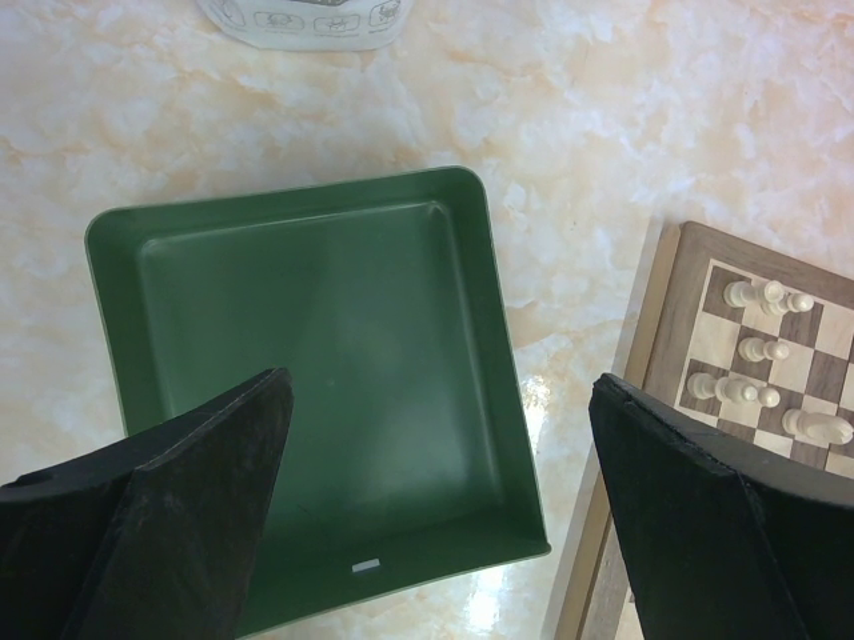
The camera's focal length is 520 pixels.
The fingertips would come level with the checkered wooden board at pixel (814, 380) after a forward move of 11.0 centimetres.
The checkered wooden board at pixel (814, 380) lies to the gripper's right.
